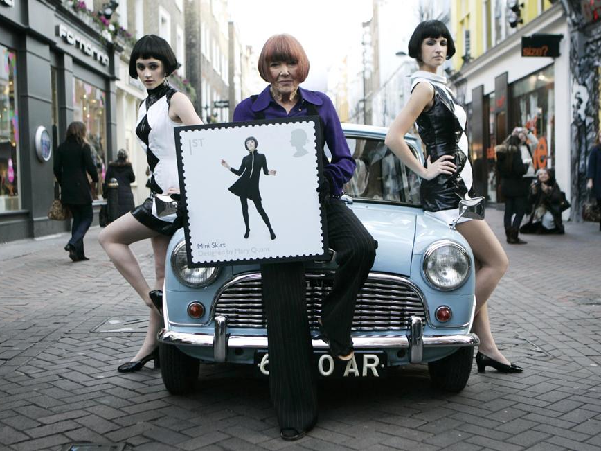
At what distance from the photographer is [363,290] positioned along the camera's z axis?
11.4 ft

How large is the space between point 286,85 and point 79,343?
8.98ft

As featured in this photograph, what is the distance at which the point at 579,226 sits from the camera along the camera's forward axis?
15283 millimetres

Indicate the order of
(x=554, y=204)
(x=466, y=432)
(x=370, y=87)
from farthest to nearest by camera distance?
(x=370, y=87)
(x=554, y=204)
(x=466, y=432)

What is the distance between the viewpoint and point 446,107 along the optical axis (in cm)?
394

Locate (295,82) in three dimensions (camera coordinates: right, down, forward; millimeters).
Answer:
(-24, -660, 3408)

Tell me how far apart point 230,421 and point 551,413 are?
154 centimetres

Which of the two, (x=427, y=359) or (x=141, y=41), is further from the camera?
(x=141, y=41)

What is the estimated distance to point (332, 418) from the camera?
11.5 feet

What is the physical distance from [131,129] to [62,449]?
20.8 metres

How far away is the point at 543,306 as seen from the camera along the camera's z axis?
6.57m

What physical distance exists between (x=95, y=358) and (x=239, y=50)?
6132cm

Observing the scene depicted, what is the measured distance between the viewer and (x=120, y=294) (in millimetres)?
7345

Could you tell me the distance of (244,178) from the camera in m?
3.23

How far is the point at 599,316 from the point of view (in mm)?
6092

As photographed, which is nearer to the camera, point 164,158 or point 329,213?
point 329,213

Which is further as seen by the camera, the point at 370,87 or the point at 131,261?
the point at 370,87

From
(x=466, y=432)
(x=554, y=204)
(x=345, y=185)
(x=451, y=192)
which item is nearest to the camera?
(x=466, y=432)

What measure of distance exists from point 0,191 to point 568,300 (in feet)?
30.9

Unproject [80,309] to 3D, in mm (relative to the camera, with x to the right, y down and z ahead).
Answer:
(-1940, 739, 6489)

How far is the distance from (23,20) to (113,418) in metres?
11.2

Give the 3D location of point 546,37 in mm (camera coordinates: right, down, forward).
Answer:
(5729, -4367, 17173)

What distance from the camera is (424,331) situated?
353cm
